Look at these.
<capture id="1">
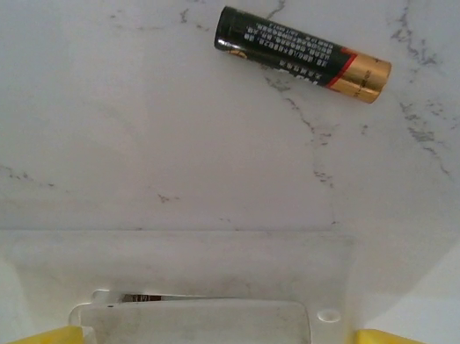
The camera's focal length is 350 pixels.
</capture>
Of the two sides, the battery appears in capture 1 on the right.
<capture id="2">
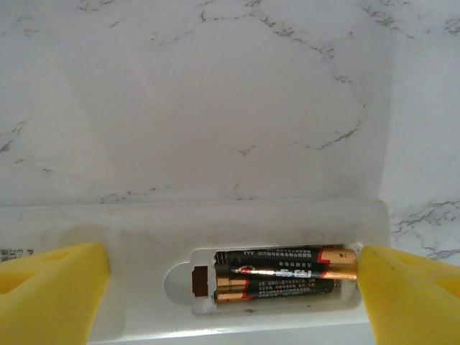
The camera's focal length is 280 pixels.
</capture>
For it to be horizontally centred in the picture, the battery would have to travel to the left.
